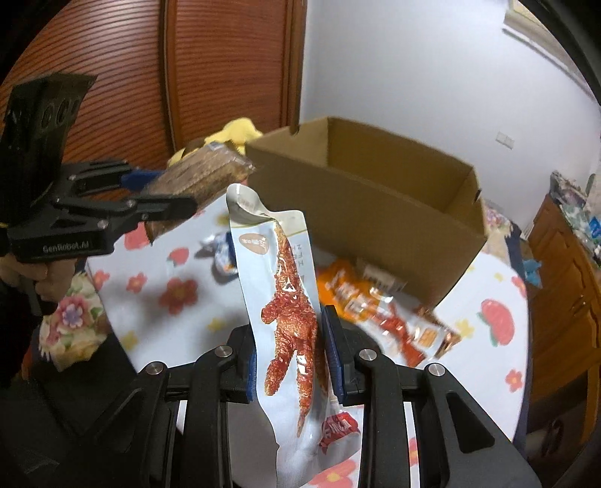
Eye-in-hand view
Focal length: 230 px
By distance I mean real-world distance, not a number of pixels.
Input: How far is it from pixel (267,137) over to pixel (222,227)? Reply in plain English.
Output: The direct distance between pixel (267,137) and pixel (222,227) works out to 14.9 cm.
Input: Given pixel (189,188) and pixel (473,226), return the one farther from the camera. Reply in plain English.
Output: Given pixel (189,188) and pixel (473,226), the farther one from the lens is pixel (473,226).
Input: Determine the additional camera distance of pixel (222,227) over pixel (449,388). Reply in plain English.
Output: The extra depth of pixel (222,227) over pixel (449,388) is 29.0 cm.
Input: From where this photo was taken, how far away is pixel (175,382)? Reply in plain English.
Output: The scene depth at pixel (175,382) is 6.2 cm.
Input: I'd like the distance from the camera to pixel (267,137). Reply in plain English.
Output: From the viewpoint of this photo, pixel (267,137) is 30.1 cm away.
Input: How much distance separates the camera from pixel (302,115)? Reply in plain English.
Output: Seen from the camera, pixel (302,115) lies at a depth of 214.5 cm.
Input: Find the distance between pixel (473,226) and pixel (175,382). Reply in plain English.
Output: In the real scene, pixel (473,226) and pixel (175,382) are separated by 30.0 cm, point to point.
